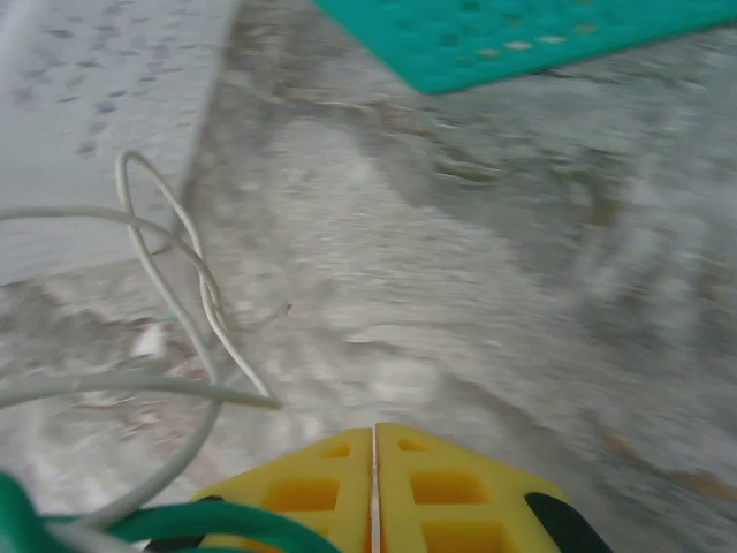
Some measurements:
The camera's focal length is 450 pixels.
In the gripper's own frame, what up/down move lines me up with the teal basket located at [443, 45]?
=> Up: 7.8 centimetres
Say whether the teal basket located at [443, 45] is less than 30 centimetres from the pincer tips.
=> Yes
